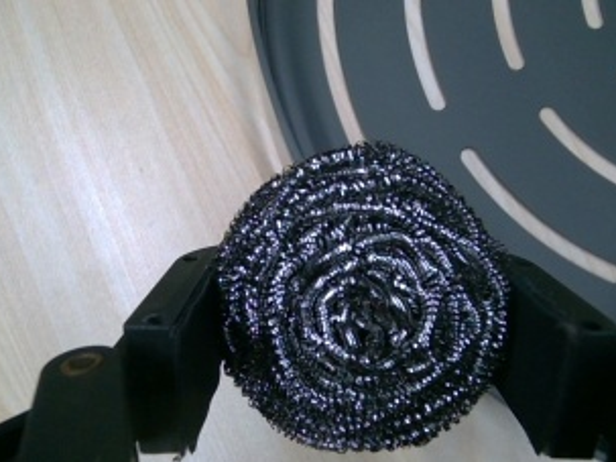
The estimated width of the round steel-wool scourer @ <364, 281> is five centimetres.
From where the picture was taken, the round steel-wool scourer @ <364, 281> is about seven centimetres away.
